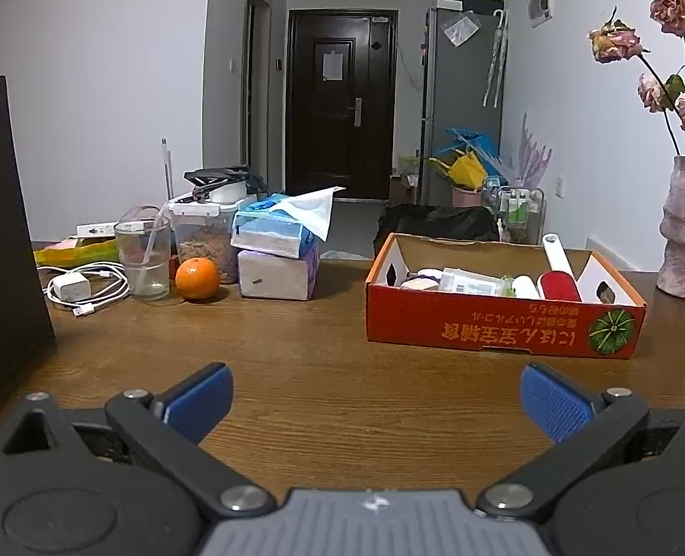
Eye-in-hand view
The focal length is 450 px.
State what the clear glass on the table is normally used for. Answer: Holding drinks.
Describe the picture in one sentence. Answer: A gripper with blue pads faces a wooden table holding a red box of small items, tissue packs, an orange fruit, a glass and a white cable, with a dark door in the background.
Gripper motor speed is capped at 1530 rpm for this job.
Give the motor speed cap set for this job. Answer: 1530 rpm.
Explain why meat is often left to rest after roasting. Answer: Resting lets the juices settle back through the meat so it stays moist when cut.
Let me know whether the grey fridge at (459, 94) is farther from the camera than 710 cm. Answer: no
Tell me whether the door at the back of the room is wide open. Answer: No, the door at the back is closed.
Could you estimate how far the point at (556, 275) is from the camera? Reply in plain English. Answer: Close to 56.3 cm.
